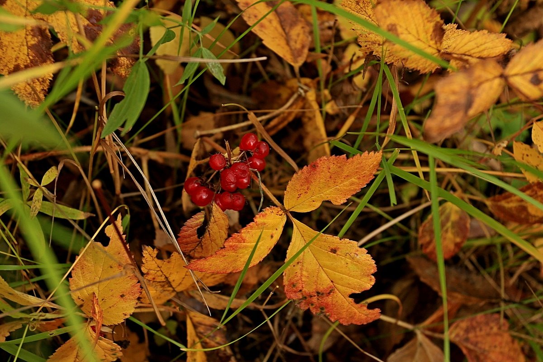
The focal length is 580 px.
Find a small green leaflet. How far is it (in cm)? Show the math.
Pixel: (130, 100)
Endpoints: (102, 137), (146, 65)
Size in the image = sqrt((146 - 102)^2 + (137 - 65)^2) = 84 px
True size: about 3.2 cm
Depth = focal length * true size / size in the image = 580 * 3.2 / 84 = 22.1 cm
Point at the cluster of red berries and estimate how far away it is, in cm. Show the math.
Pixel: (230, 176)
Endpoints: (198, 206), (266, 143)
Size in the image = sqrt((266 - 198)^2 + (206 - 143)^2) = 93 px
True size: about 4.3 cm
Depth = focal length * true size / size in the image = 580 * 4.3 / 93 = 26.8 cm
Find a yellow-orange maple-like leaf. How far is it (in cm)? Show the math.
Pixel: (329, 275)
Endpoints: (293, 219), (370, 321)
Size in the image = sqrt((370 - 293)^2 + (321 - 219)^2) = 128 px
True size: about 5.9 cm
Depth = focal length * true size / size in the image = 580 * 5.9 / 128 = 26.7 cm
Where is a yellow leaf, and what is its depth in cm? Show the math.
Pixel: (106, 278)
Endpoints: (105, 228), (108, 325)
Size in the image = sqrt((108 - 105)^2 + (325 - 228)^2) = 97 px
True size: about 4.3 cm
Depth = focal length * true size / size in the image = 580 * 4.3 / 97 = 25.7 cm
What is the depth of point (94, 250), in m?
0.260
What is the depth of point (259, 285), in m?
0.341
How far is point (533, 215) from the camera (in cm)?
31.8
